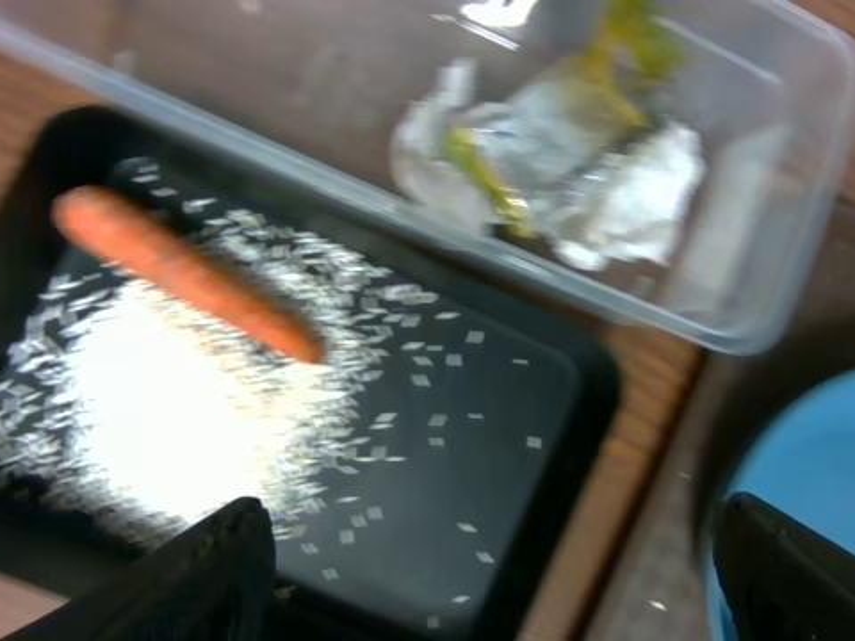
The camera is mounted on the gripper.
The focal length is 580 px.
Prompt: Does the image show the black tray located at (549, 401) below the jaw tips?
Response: no

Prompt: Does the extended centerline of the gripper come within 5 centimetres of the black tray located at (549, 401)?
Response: no

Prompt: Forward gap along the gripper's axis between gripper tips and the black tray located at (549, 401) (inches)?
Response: approximately 7.0 inches

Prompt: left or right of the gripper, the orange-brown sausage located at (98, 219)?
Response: left

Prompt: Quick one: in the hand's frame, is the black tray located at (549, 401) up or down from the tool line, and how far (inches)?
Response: 3.8 inches down

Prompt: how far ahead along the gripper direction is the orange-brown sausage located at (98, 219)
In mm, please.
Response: approximately 169 millimetres

